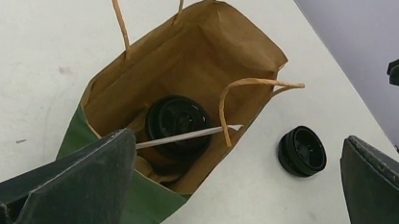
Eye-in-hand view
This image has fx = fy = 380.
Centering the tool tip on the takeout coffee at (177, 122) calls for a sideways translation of 89 mm left.
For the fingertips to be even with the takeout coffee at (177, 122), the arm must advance 196 mm.
